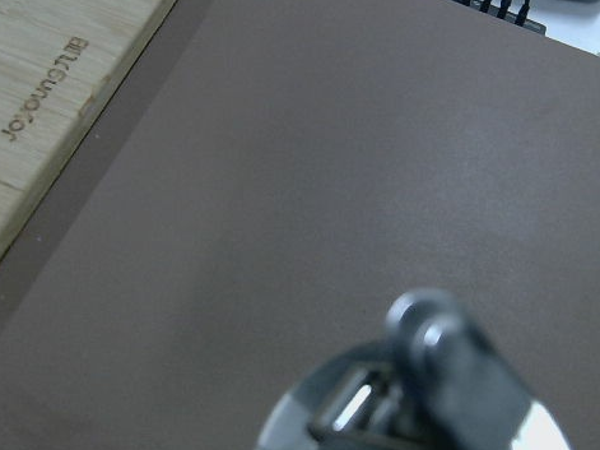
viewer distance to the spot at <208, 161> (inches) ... 12.4
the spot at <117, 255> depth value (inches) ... 11.4
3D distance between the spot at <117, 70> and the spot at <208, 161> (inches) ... 2.7
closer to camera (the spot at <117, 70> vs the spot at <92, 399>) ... spot at <92, 399>
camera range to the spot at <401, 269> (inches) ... 11.6
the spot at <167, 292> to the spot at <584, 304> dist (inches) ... 8.1
